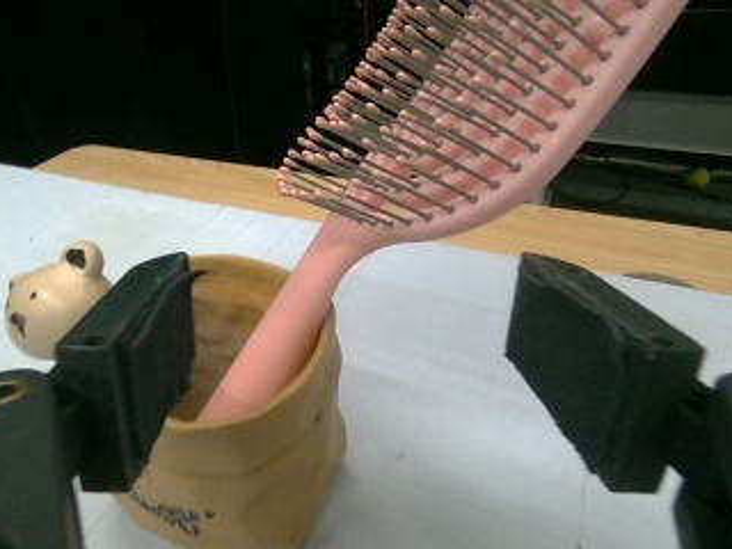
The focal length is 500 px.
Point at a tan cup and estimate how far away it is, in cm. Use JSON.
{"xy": [229, 488], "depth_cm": 12.6}
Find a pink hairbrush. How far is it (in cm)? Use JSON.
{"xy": [472, 120], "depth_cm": 8.7}
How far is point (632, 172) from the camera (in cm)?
167.7
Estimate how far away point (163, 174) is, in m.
0.455
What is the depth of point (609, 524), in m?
0.157
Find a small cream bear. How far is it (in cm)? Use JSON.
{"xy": [56, 291], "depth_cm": 11.8}
